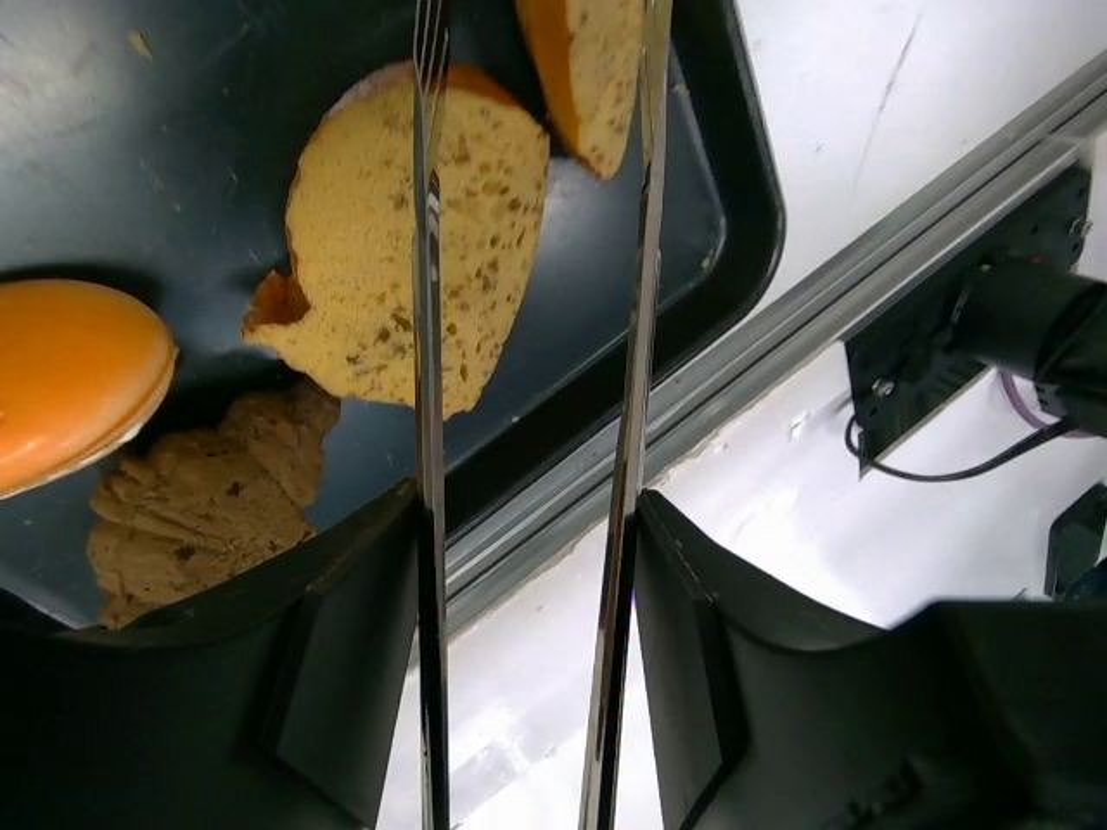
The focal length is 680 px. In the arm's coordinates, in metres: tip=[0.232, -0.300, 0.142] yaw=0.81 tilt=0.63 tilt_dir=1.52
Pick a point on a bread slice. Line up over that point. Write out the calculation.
Bread slice: pixel (336, 319)
Going straight down, the gripper lands at: (388, 341)
Error right in the picture ≈ -0.016 m
Error up in the picture ≈ 0.011 m
Picture right, in the arm's axes = (cos(yaw), sin(yaw)) = (cos(0.81), sin(0.81)) = (0.689, 0.724)
Picture up, in the arm's axes = (-sin(yaw), cos(yaw)) = (-0.724, 0.689)
Move = error right × picture right + error up × picture up = -0.016 × (0.689, 0.724) + 0.011 × (-0.724, 0.689) = (-0.019, -0.004) m
New position = tip + move = (0.232, -0.300) + (-0.019, -0.004) = (0.213, -0.304) m
Length of the move = √((-0.019)² + (-0.004)²) = 0.019 m
Lined up before the move (within 0.02 m)? 0.019 < 0.02, so yes
